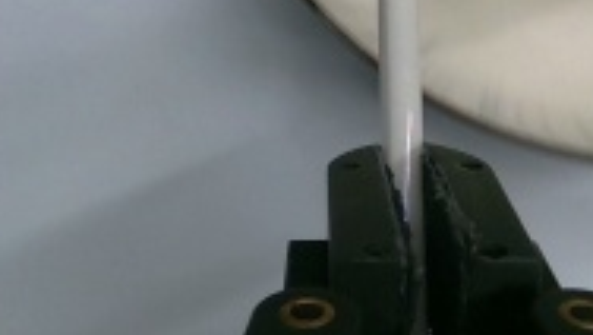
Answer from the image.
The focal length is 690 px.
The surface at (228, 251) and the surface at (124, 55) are 5.8 centimeters apart.
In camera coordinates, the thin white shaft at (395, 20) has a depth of 10.7 centimeters.
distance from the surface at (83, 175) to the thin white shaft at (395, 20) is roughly 9.6 centimeters
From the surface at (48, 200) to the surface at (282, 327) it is 11.6 centimeters.
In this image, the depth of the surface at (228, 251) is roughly 16.5 centimeters.
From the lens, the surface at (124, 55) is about 17.9 centimeters away.
